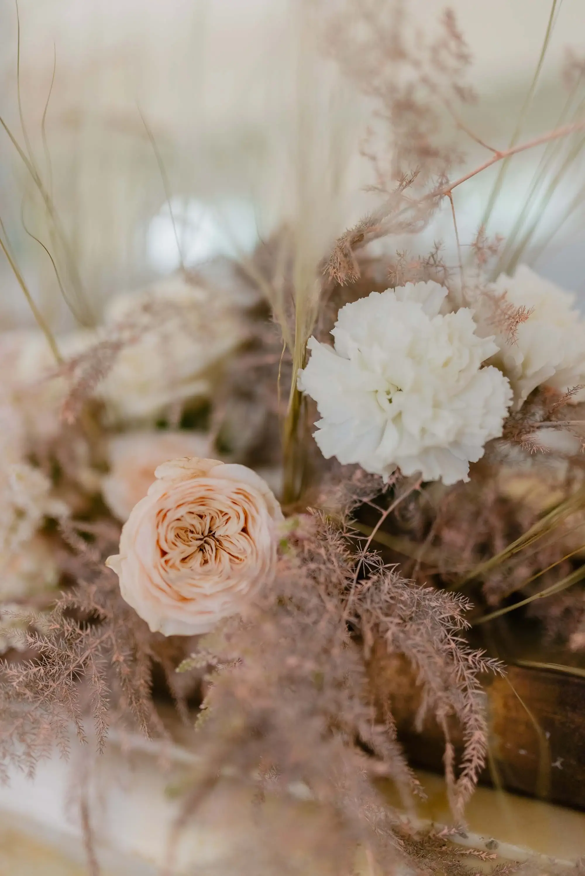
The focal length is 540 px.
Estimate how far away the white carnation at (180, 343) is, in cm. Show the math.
Opposite edges: (108, 327), (247, 327)
Actual size ≈ 11.3 cm
Size in pixels = 247 - 108 = 139 px
Depth = focal length * actual size / size in pixels = 540 * 11.3 / 139 = 43.9 cm
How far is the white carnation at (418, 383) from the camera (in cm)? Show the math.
Opposite edges: (299, 383), (509, 383)
Actual size ≈ 10.0 cm
Size in pixels = 509 - 299 = 210 px
Depth = focal length * actual size / size in pixels = 540 * 10.0 / 210 = 25.7 cm
